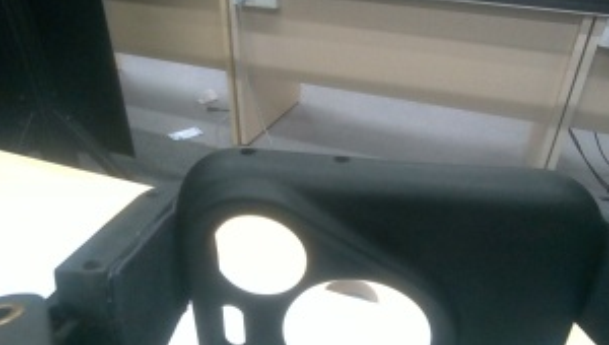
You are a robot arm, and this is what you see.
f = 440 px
Of point (x=533, y=2) and point (x=173, y=127), which is a longer way from the camera?
Answer: Point (x=173, y=127)
Along the viewing direction, how far away is point (x=17, y=79)? Measure in metres.
Answer: 1.42 m
Between point (x=533, y=2) and point (x=570, y=77), how far is it? Measure in metres.
Answer: 0.51 m
Any idea how far point (x=173, y=127) is from point (x=17, y=79)? Measure in metres.
Answer: 0.73 m
Could you check if point (x=335, y=252) is closer to the camera than 0.12 m?
Answer: Yes
Using depth, how far is point (x=27, y=106) from point (x=453, y=191)? Measure in metres.
Answer: 1.68 m
camera to point (x=570, y=77) distance pls
Measure in metres.
Answer: 1.29 m
